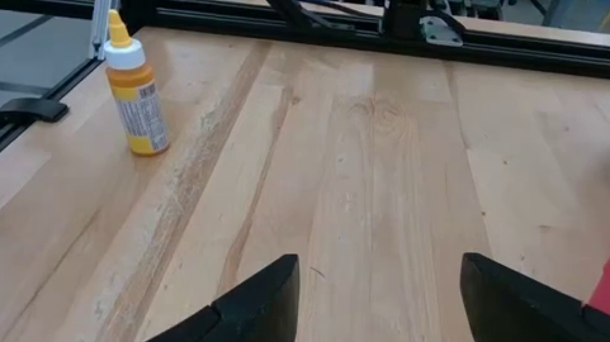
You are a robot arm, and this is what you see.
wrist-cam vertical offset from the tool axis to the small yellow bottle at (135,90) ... 1 in up
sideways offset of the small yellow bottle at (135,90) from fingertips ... 7 in left
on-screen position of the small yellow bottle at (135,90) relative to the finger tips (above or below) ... above
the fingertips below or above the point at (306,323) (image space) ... above
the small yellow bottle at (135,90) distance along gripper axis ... 9 in
